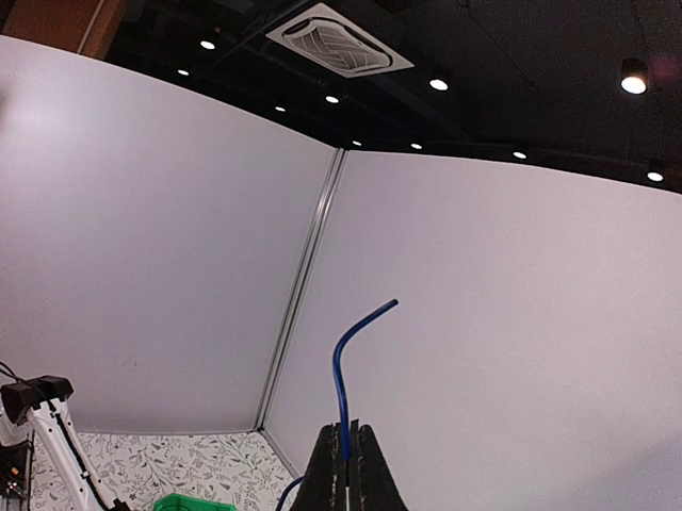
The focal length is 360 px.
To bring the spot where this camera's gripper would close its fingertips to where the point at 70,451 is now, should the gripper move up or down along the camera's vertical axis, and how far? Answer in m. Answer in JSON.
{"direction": "down", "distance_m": 0.223}

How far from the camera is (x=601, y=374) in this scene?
0.439m

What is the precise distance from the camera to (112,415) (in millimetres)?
831

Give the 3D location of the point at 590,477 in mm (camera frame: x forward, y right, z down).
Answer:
(399, 388, 351)

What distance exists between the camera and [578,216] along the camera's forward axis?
517 mm

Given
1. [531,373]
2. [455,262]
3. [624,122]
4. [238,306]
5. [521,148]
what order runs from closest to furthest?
[531,373], [455,262], [238,306], [624,122], [521,148]

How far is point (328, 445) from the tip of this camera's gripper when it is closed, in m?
0.016

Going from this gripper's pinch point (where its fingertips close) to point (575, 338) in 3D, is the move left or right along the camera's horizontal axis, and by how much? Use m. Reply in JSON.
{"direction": "right", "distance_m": 0.370}

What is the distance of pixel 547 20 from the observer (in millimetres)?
2186

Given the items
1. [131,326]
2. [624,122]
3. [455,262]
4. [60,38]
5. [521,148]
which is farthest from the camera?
[521,148]

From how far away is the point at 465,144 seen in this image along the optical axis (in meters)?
4.462

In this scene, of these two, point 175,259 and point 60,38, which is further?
point 60,38

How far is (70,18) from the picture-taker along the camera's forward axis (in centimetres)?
167.1

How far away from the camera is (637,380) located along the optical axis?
0.390 m

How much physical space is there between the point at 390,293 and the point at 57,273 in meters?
0.809

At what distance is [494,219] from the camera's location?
64.7 cm

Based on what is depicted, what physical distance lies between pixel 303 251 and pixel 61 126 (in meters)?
0.752

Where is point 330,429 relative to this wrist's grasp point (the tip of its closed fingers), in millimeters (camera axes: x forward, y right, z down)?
(-6, -4, -6)

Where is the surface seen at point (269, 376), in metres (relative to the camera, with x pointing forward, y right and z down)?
(1.110, -0.236, 0.397)

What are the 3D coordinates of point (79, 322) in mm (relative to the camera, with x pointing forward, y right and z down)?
(743, -666, 175)

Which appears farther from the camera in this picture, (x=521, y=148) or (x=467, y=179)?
(x=521, y=148)

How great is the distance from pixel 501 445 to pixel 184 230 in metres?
0.850

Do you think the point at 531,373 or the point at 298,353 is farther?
the point at 298,353

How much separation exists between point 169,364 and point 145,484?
1.149 ft

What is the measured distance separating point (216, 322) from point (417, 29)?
130.21 inches

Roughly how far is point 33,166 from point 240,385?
0.856 meters

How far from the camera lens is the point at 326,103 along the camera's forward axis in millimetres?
4426
